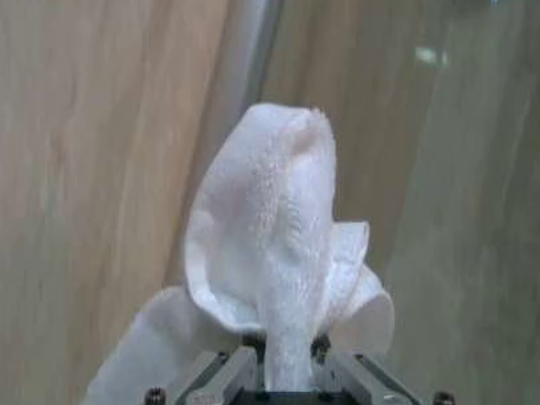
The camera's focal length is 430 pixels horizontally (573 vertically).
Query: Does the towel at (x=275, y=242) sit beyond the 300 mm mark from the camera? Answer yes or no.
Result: no
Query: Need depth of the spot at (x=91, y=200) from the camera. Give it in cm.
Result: 35.3 cm from the camera.
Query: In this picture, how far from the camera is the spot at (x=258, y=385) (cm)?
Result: Around 16.3 cm.
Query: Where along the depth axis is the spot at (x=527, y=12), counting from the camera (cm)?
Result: 110.2 cm.
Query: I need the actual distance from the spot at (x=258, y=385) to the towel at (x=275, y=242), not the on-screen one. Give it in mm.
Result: It's about 42 mm.
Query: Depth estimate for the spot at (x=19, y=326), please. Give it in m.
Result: Close to 0.320 m.
